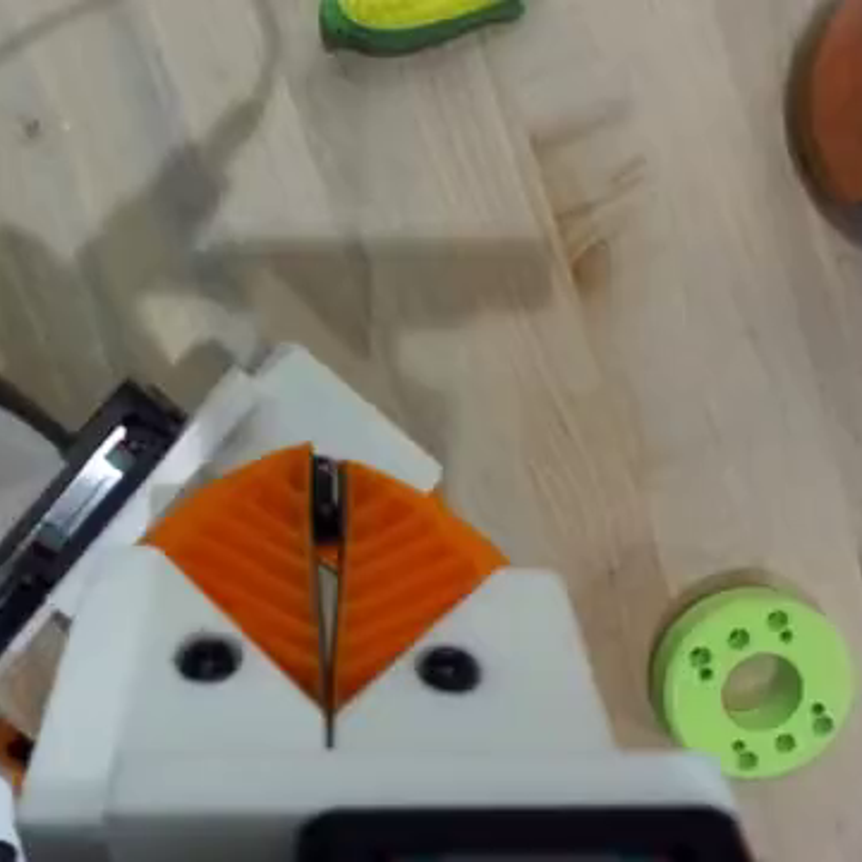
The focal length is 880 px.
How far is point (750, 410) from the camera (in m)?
0.40
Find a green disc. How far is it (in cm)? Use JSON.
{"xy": [755, 633], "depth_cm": 39.5}
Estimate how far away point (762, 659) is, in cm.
41.7
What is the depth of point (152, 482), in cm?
20.7
